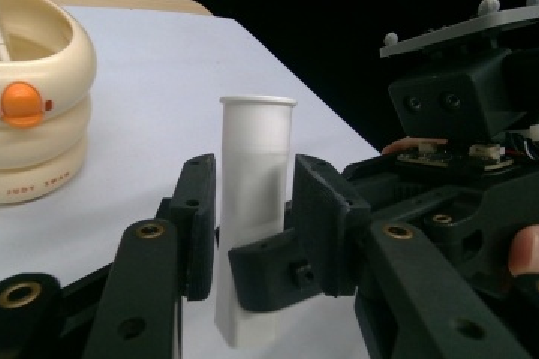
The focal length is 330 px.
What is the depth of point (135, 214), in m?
0.233
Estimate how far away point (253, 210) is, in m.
0.101
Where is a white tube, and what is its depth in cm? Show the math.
Position in the image: (256, 115)
Edges: (220, 220), (283, 222)
Span in pixels = √((283 − 220)² + (222 − 220)²) = 63 px
Physical span ≈ 2.0 cm
Distance from the camera = focal length × physical span ÷ span in pixels = 330 × 2.0 ÷ 63 = 10.5 cm
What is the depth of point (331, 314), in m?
0.244
